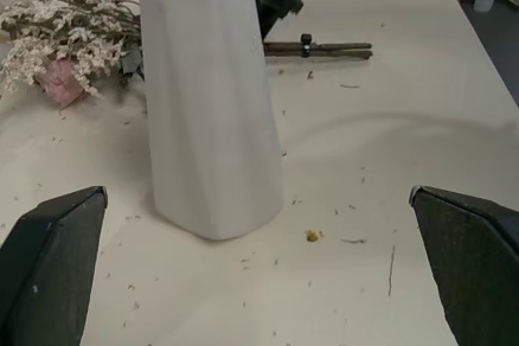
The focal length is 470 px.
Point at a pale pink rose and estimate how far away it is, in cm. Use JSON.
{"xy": [59, 82], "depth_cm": 33.5}
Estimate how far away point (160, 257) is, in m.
0.258
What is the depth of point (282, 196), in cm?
26.0
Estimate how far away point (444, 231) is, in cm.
9.0
